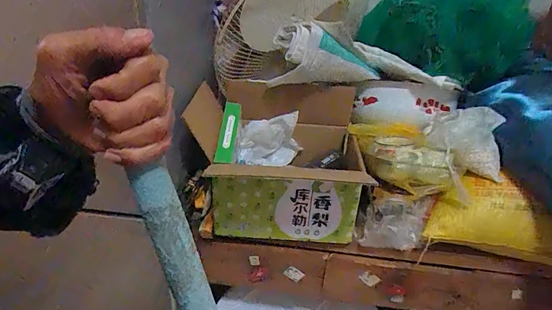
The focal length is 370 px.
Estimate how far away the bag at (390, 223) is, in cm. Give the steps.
Opposite edges: (357, 242), (433, 198)
Physical size ≈ 19.6 cm
Size in the image = sqrt((433 - 357)^2 + (242 - 198)^2) = 88 px
Depth = focal length * physical size / size in the image = 370 * 19.6 / 88 = 82.4 cm
